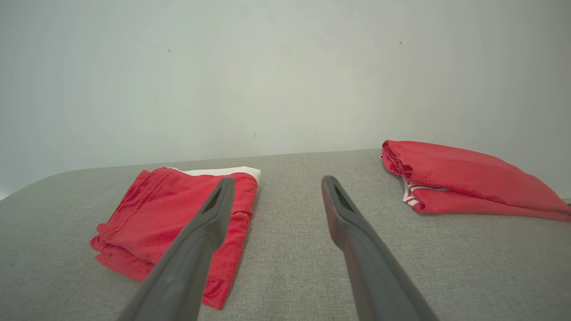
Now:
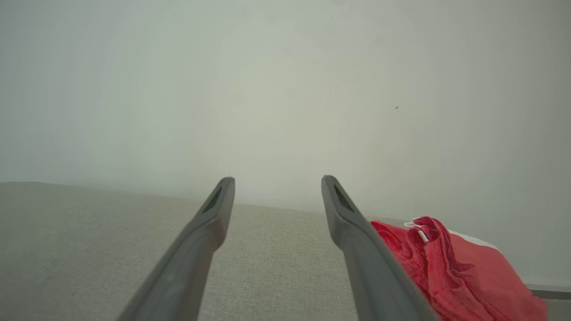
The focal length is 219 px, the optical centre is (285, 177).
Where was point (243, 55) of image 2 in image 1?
[249, 17]
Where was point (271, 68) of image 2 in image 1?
[277, 25]
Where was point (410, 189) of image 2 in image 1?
[424, 121]
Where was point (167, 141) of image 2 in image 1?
[192, 115]
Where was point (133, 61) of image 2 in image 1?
[149, 43]
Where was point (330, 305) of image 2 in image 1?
[368, 200]
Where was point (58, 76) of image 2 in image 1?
[82, 71]
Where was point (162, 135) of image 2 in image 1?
[186, 109]
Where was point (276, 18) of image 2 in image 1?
out of view
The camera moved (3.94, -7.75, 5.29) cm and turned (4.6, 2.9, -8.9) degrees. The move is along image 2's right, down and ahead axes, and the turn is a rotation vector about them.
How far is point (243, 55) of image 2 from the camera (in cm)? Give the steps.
In image 1: (249, 17)
Lens distortion: small
Corrected for the turn = (249, 17) rotated by (-4.6, -2.9, 8.9) degrees = (263, 37)
Disparity in x = 263 - 243 = 20 px
Pixels from centre = 263 - 285 = -22 px
Depth = (focal length × move right - pixels from centre × move ahead) / disparity = (219 × 3.94 - (-22) × 5.29) / 20 = (862.86 - (-116.38)) / 20 = 979.24 / 20 = 49.0 cm
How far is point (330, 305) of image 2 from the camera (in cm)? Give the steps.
In image 1: (368, 200)
Lens distortion: small
Corrected for the turn = (368, 200) rotated by (-4.6, -2.9, 8.9) degrees = (351, 229)
Disparity in y = 229 - 305 = -76 px
Pixels from centre = 229 - 177 = 52 px
Depth = (focal length × move down - pixels from centre × move ahead) / disparity = (219 × (-7.75) - 52 × 5.29) / (-76) = (-1697.25 - 275.08) / (-76) = -1972.33 / (-76) = 26.0 cm
